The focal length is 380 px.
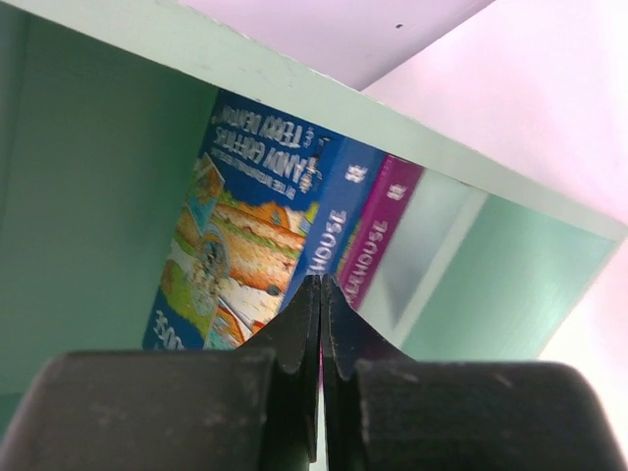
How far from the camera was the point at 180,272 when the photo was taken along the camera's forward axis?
0.244 metres

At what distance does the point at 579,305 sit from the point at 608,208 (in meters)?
0.072

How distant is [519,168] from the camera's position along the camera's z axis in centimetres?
32.0

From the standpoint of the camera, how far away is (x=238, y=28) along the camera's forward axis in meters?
0.396

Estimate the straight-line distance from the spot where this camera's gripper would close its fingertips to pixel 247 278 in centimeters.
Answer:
4.5

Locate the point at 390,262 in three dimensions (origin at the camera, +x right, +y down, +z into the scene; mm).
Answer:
(32, 12, 172)

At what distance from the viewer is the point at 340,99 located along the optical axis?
102 millimetres

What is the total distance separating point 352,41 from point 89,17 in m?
0.400

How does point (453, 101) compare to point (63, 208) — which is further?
point (453, 101)

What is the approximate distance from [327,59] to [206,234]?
31.5 cm

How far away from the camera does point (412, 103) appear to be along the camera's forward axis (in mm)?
423

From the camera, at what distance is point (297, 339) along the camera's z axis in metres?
0.084

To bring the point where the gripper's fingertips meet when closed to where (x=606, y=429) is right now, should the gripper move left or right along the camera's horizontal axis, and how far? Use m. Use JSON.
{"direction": "right", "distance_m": 0.022}

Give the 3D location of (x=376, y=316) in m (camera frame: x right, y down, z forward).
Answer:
(0.027, 0.037, 0.178)

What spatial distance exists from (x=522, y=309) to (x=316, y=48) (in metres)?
0.341

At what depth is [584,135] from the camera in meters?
0.285

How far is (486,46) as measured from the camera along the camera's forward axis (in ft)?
1.179

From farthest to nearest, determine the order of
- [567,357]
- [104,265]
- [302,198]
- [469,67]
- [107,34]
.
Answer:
[469,67] > [104,265] > [567,357] > [302,198] > [107,34]

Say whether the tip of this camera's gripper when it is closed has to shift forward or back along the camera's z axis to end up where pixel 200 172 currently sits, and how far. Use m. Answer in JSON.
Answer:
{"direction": "forward", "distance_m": 0.090}

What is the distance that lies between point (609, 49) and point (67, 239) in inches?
16.92

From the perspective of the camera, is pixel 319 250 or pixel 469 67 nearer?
pixel 319 250

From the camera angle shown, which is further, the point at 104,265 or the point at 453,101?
the point at 453,101

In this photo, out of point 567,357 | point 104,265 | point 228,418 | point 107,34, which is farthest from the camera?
point 104,265

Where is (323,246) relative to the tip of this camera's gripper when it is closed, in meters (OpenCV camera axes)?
(0.001, -0.015, 0.004)

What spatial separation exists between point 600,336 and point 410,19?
336 millimetres

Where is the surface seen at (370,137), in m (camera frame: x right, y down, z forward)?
(0.015, -0.029, 0.113)

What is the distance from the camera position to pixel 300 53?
43.6 centimetres
